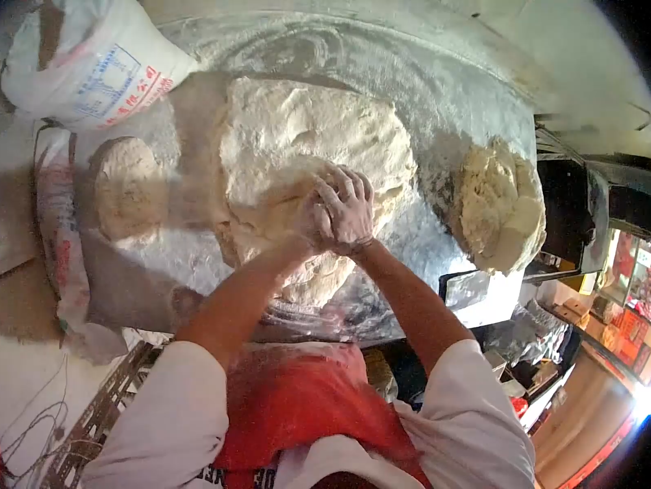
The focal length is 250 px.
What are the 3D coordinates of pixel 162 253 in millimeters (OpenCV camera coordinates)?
(-357, 19, 467)

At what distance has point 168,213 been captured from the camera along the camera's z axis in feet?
1.475

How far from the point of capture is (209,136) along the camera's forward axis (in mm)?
435

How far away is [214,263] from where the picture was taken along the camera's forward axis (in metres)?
0.486

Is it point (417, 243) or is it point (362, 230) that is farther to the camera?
point (417, 243)

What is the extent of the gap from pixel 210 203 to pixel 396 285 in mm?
381

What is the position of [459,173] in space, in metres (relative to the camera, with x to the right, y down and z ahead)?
(0.335, -0.174, 0.541)

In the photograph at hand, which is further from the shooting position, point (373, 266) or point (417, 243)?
point (417, 243)

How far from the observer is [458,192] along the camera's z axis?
21.75 inches

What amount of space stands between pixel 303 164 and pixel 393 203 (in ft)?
0.699

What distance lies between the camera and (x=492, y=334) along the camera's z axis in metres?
1.478

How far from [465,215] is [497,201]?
3.70 inches

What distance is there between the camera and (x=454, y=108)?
500mm

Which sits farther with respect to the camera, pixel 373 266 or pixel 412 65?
pixel 412 65

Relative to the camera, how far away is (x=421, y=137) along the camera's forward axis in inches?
19.94

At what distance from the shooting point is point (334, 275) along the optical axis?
19.87 inches

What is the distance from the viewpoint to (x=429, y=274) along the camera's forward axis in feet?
1.916

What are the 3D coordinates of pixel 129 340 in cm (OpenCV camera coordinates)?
(-81.7, 41.0, 75.4)

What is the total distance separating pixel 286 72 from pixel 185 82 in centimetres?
22.2

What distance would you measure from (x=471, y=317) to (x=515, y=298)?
0.770 ft

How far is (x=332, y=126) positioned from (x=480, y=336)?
5.974 feet
